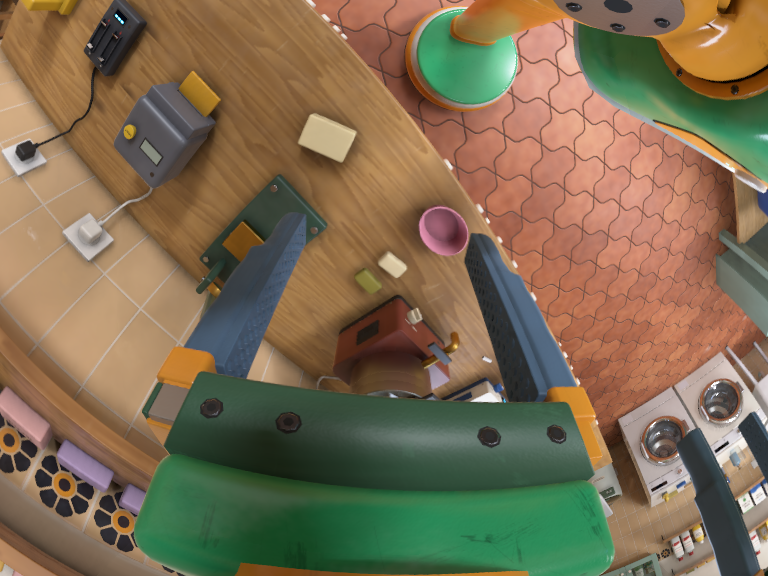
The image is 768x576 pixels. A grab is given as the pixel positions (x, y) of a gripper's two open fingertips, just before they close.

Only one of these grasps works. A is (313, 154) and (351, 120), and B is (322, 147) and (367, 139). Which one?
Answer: A

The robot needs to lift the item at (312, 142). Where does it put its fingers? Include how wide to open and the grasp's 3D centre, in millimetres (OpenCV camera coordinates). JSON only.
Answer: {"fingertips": [[320, 156], [337, 115]], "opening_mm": 75, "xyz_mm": [-90, -246, 510]}

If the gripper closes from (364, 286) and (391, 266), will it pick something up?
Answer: No

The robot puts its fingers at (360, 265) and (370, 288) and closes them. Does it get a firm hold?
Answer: No

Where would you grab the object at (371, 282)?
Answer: [[357, 286], [378, 272]]

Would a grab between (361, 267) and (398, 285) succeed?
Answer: No

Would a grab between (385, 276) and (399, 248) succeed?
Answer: Yes

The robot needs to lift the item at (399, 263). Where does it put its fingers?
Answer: [[383, 273], [402, 254]]

